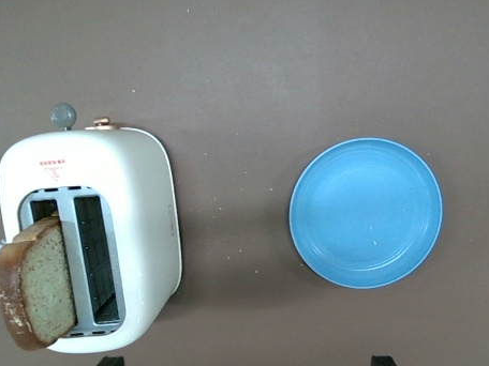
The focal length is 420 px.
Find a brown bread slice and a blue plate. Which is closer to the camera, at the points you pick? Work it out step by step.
Brown bread slice: at (32, 275), depth ≈ 34.6 cm
Blue plate: at (366, 200), depth ≈ 55.0 cm
Depths: 34.6 < 55.0
Closer: brown bread slice
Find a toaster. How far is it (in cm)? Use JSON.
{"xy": [102, 176], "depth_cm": 38.6}
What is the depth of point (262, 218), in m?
0.559
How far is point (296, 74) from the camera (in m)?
0.527
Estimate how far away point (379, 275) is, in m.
0.561
